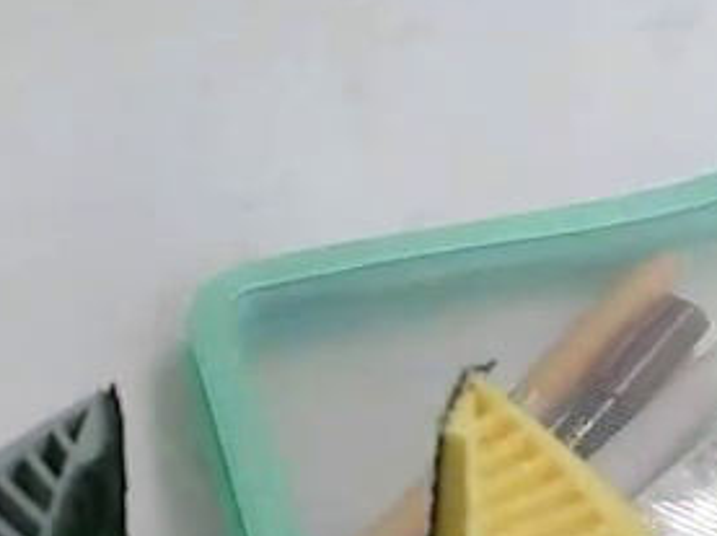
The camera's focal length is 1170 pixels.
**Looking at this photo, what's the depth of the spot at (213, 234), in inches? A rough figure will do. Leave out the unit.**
12

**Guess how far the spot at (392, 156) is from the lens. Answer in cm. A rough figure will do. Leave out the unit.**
33

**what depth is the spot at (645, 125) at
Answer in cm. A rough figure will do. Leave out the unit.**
35

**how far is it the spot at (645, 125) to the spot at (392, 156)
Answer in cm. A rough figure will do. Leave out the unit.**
8

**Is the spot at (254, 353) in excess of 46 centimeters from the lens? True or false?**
False

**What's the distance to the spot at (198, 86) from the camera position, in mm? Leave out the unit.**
336

